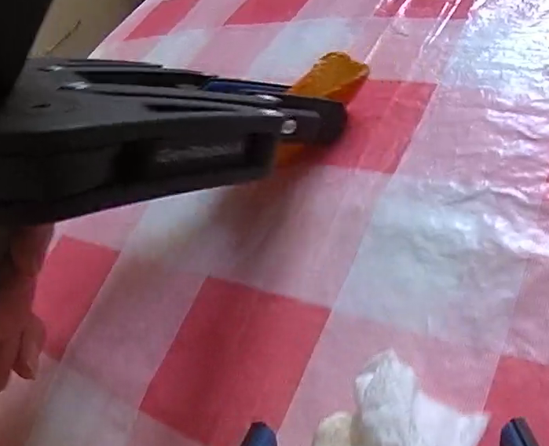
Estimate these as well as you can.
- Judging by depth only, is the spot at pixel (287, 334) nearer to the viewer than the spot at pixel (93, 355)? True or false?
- true
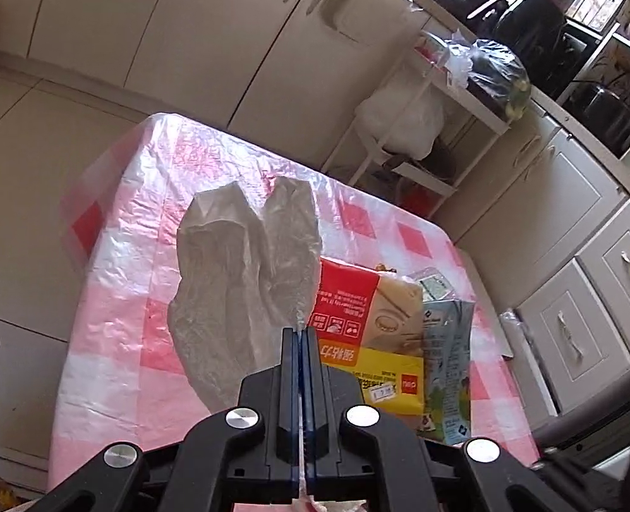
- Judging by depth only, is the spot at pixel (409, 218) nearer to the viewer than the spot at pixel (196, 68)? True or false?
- true
